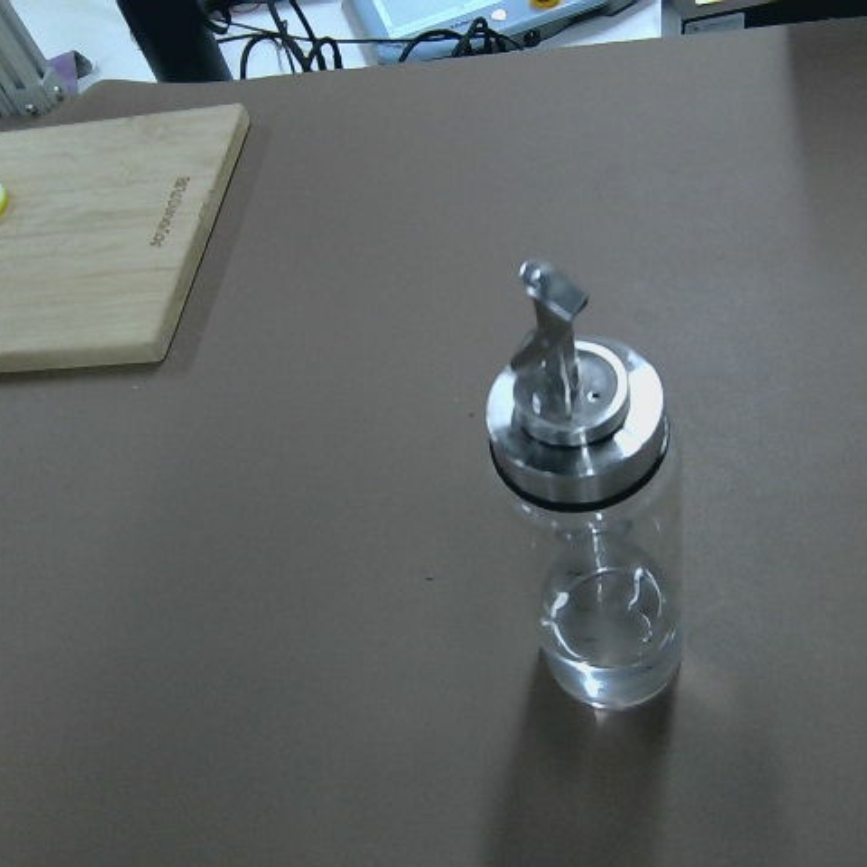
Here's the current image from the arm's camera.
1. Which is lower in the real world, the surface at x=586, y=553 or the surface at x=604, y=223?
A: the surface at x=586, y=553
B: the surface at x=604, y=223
B: the surface at x=604, y=223
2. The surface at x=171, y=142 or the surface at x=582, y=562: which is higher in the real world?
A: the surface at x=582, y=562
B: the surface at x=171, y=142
A: the surface at x=582, y=562
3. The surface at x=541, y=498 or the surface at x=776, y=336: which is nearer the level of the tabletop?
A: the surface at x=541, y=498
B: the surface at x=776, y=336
B: the surface at x=776, y=336
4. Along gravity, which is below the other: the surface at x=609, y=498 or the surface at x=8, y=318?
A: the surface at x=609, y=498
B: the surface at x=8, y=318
B: the surface at x=8, y=318
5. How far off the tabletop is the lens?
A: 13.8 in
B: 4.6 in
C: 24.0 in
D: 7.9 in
A: 13.8 in
